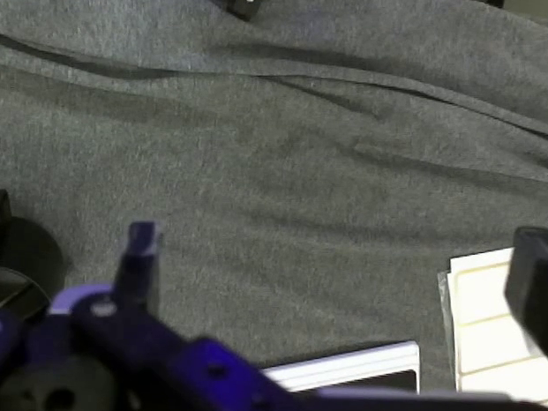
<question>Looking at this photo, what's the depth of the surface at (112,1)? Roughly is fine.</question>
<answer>About 42 cm</answer>
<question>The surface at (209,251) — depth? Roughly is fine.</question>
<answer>About 48 cm</answer>
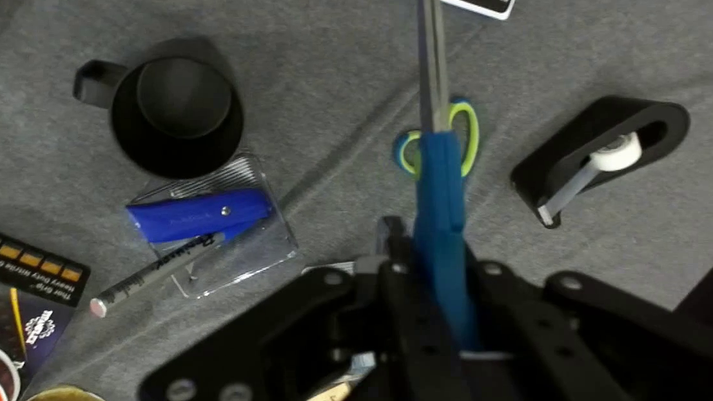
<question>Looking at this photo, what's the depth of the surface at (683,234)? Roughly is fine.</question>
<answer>About 62 cm</answer>
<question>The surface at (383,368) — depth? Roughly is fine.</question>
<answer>About 9 cm</answer>
